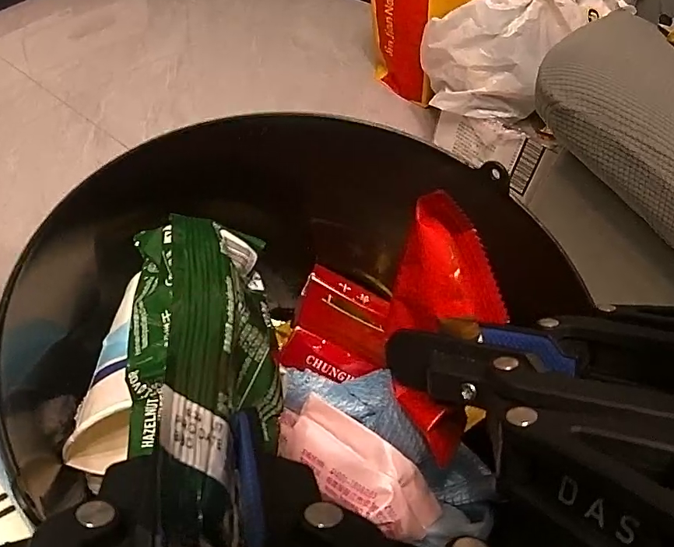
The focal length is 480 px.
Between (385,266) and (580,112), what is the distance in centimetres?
35.6

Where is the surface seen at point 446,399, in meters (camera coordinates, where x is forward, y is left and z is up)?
(0.128, -0.032, -0.034)

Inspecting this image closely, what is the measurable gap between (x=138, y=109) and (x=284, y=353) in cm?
87.3

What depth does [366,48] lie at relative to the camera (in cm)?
121.7

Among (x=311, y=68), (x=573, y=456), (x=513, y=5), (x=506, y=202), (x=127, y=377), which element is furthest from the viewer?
(x=311, y=68)

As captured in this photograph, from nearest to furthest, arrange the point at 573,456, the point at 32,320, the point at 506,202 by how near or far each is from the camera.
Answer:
the point at 573,456 → the point at 32,320 → the point at 506,202

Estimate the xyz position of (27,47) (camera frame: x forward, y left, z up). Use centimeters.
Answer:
(104.9, 82.9, 68.0)

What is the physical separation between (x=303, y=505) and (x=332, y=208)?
18.3 cm

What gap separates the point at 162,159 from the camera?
191 millimetres

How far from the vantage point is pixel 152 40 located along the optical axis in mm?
1102

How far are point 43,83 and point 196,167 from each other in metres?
1.04

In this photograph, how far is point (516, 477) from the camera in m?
0.09

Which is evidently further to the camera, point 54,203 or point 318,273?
point 54,203

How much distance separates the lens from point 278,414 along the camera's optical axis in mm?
132

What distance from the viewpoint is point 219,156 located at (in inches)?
8.21

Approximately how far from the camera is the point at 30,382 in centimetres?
12.5

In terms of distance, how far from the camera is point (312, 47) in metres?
1.17

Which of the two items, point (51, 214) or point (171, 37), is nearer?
point (51, 214)

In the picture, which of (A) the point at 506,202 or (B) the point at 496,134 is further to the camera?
(B) the point at 496,134

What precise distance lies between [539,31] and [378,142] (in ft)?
2.17

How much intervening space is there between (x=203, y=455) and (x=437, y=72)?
2.833ft

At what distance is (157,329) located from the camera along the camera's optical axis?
4.11 inches

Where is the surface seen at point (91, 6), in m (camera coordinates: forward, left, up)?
(1.247, 0.735, 0.905)
